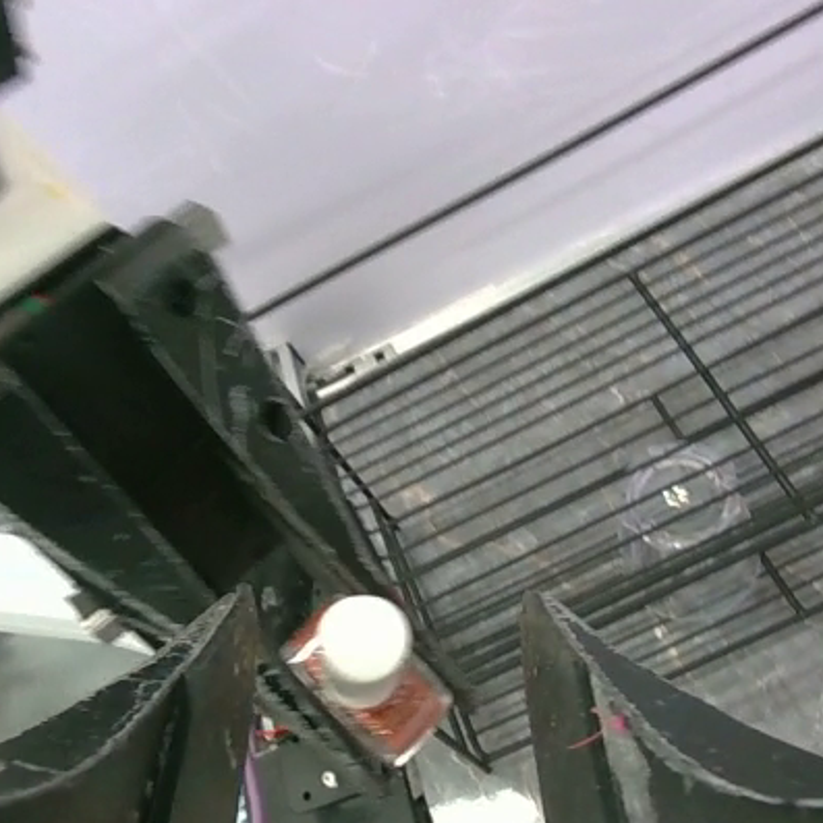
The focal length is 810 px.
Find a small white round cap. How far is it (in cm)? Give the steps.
Location: (365, 633)
Edges: (322, 651), (411, 651)
Size in the image = 411 - 322 = 89 px
True size ≈ 1.6 cm
Distance = focal length × true size / size in the image = 810 × 1.6 / 89 = 14.6 cm
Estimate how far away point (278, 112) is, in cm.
58.3
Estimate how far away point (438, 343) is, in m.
0.688
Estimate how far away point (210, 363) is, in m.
0.170
